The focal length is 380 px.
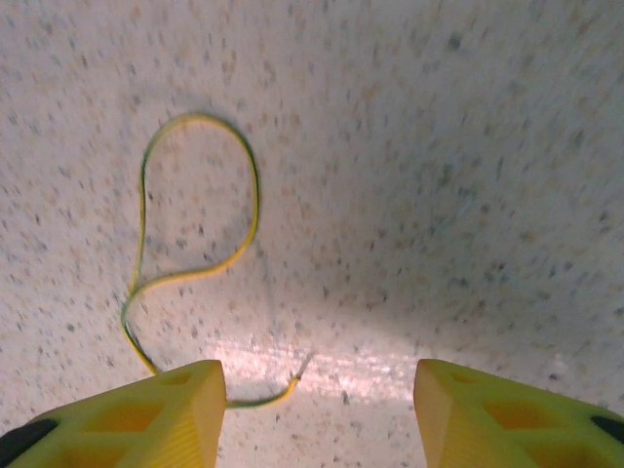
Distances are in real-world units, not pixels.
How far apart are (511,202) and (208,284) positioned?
10.3 centimetres

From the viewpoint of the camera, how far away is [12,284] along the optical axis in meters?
0.170

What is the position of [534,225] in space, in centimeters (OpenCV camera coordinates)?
(6.2, -0.3, 10.6)

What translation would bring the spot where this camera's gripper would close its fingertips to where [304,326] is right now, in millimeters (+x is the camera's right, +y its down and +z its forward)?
(-4, -5, 37)

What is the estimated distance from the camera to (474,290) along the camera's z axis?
0.369 ft

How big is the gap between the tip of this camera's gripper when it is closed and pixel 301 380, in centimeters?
4.3

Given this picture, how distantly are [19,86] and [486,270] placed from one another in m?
0.188

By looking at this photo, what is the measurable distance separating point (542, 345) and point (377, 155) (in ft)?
0.240

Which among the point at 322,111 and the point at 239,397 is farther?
the point at 239,397

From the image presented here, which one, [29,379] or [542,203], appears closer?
[542,203]

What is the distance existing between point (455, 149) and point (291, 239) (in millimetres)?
58

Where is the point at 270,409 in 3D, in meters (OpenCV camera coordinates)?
(-0.016, 0.063, 0.138)

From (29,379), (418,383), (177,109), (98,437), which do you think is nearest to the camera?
(98,437)

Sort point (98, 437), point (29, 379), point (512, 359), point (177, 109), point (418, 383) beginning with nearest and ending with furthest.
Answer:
point (98, 437)
point (418, 383)
point (512, 359)
point (177, 109)
point (29, 379)

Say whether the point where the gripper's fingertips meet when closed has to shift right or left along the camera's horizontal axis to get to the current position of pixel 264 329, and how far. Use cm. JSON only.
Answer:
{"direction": "left", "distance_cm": 1.9}

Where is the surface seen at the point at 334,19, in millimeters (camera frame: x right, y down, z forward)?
(6, -65, 114)

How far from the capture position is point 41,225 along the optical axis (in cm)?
16.0

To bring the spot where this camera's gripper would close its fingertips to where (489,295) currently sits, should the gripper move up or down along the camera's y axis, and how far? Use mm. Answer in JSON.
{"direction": "up", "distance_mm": 18}

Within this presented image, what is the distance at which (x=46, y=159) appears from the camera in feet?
0.506

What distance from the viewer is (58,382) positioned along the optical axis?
169 millimetres

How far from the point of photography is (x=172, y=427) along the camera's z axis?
64 millimetres

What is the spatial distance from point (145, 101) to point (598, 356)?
0.165m

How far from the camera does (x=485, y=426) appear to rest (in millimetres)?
62

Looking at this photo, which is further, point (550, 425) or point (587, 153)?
point (587, 153)

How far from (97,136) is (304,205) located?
8.7cm

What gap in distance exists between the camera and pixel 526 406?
70 mm

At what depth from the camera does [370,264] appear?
0.396ft
